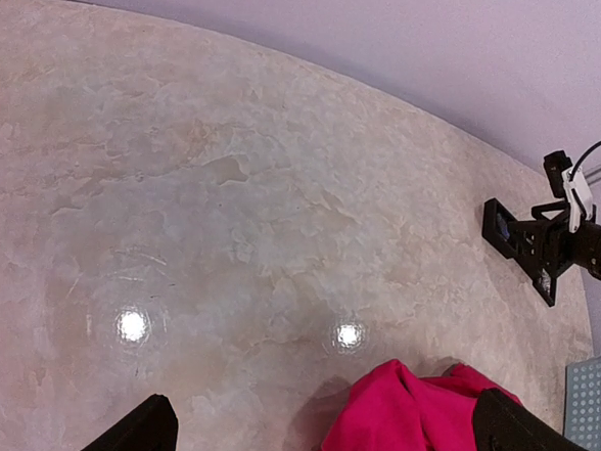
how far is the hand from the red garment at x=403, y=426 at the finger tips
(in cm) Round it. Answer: 16 centimetres in a straight line.
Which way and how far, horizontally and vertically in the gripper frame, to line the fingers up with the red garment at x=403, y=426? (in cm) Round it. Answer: Move 6 centimetres to the right and 12 centimetres down.
